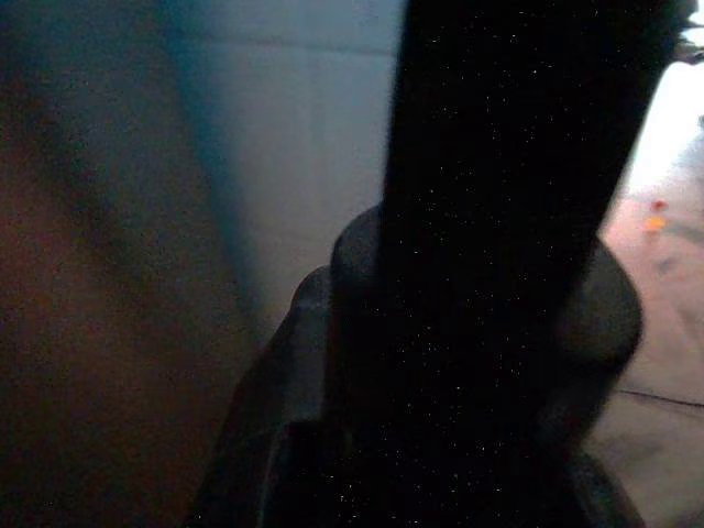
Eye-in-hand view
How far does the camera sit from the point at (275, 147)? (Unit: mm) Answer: 489
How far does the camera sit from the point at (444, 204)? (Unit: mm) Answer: 61
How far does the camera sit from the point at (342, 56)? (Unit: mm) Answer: 399
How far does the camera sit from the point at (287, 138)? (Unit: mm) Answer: 475
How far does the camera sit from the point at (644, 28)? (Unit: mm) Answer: 50
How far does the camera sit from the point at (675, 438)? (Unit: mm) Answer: 867
